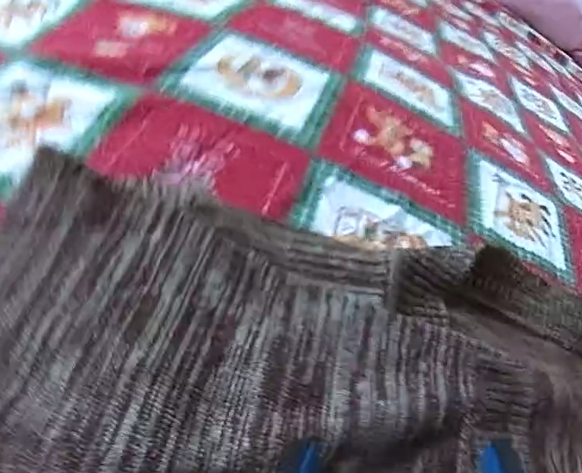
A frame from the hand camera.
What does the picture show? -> A brownish-grey ribbed knit garment lies on a red, white and green checked cover with cartoon animal pictures, with two blue gripper tips at the bottom edge.
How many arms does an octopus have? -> Eight.
Estimate the extra distance from the camera to pixel 215,263 compared with the sweater at 223,394. I need it in centimeters. Tell me briefly. -> Looks like 3.1 cm.
I need to know if pixel 307,168 is closer than 40 cm to the camera. -> yes
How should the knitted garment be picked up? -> Pinch a fold gently, without snagging it.
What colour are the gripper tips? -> Blue.
